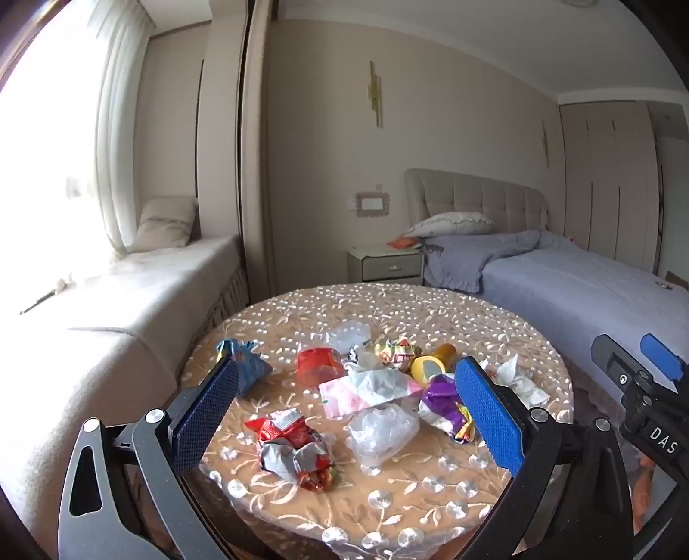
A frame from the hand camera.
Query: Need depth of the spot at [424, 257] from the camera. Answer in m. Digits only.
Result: 1.796
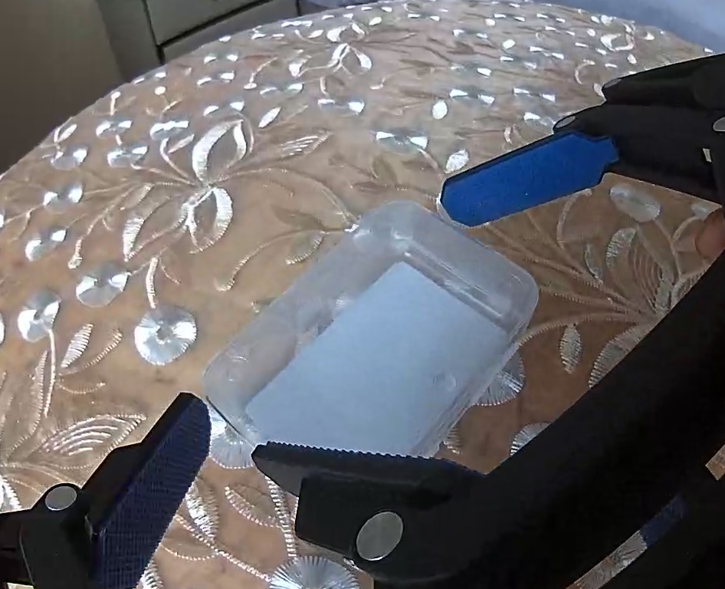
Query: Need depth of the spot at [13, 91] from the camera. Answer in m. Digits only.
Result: 0.993
